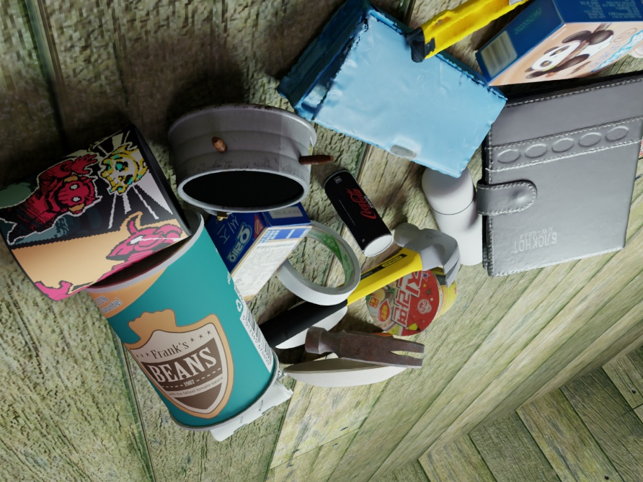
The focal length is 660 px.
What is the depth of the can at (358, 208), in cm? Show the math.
Opposite edges: (332, 173), (383, 252)
Actual size across the line of sight ~ 8.6 cm
Apparent size = sqrt((383 - 332)**2 + (252 - 173)**2) = 94 px
Depth = focal length * actual size / apparent size = 660 * 8.6 / 94 = 60.4 cm
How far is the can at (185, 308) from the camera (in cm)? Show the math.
Opposite edges: (147, 256), (250, 413)
Actual size across the line of sight ~ 14.6 cm
Apparent size = sqrt((250 - 147)**2 + (413 - 256)**2) = 188 px
Depth = focal length * actual size / apparent size = 660 * 14.6 / 188 = 51.3 cm
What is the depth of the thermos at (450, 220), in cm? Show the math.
Opposite edges: (439, 171), (467, 266)
Actual size across the line of sight ~ 11.3 cm
Apparent size = sqrt((467 - 439)**2 + (266 - 171)**2) = 99 px
Depth = focal length * actual size / apparent size = 660 * 11.3 / 99 = 75.3 cm
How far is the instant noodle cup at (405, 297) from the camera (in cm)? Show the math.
Opposite edges: (374, 324), (455, 282)
Actual size across the line of sight ~ 11.9 cm
Apparent size = sqrt((455 - 374)**2 + (324 - 282)**2) = 91 px
Depth = focal length * actual size / apparent size = 660 * 11.9 / 91 = 86.3 cm
